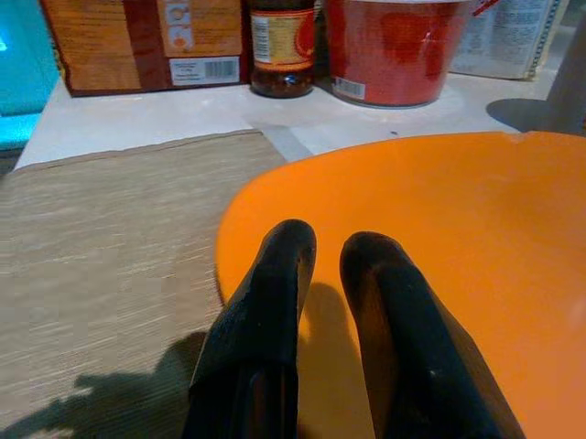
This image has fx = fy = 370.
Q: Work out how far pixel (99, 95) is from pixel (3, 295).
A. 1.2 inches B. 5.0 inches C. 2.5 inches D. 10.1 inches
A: D
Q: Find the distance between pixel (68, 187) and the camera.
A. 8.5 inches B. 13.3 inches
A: A
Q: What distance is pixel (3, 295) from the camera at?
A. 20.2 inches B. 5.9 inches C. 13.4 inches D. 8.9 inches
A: B
